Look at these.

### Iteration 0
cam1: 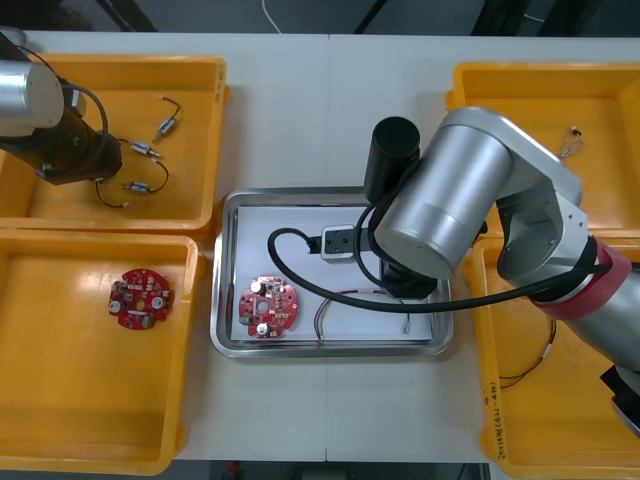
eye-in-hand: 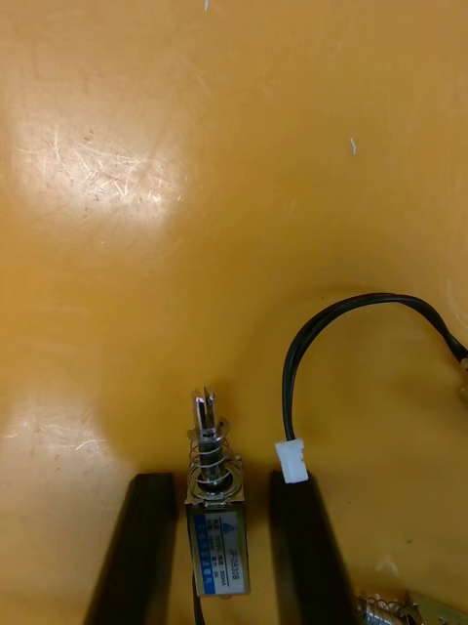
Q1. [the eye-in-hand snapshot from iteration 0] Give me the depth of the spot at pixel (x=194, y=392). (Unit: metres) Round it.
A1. 0.09 m


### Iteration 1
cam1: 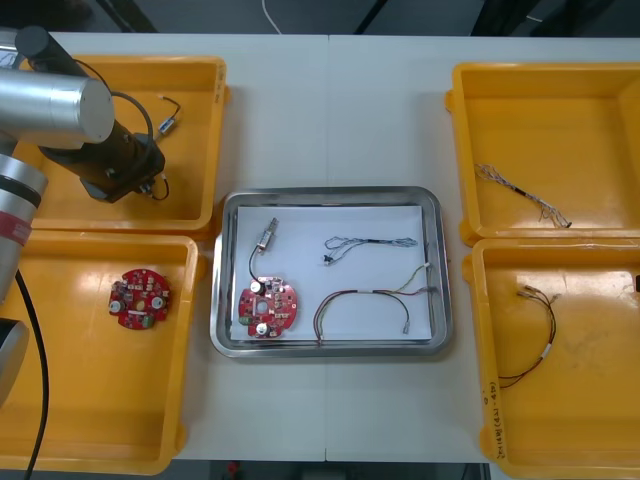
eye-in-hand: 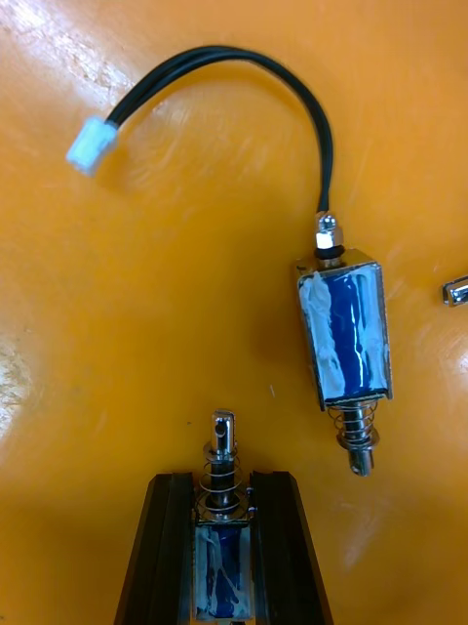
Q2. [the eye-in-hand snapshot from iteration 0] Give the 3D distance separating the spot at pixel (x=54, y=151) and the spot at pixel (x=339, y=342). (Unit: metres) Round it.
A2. 0.08 m

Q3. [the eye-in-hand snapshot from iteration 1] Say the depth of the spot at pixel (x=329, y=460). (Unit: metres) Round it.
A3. 0.10 m

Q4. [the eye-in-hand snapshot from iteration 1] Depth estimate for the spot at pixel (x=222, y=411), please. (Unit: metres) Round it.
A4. 0.09 m

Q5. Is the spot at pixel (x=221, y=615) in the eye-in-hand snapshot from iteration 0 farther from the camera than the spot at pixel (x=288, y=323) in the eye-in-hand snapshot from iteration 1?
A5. Yes

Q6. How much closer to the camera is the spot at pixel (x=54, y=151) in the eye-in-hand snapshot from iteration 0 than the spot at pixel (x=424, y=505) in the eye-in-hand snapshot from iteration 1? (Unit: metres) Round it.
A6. 0.02 m

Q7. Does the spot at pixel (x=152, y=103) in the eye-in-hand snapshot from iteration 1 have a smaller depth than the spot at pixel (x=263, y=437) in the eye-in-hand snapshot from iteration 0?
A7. Yes

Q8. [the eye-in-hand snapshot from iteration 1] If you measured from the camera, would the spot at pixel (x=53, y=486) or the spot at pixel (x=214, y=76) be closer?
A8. The spot at pixel (x=214, y=76)

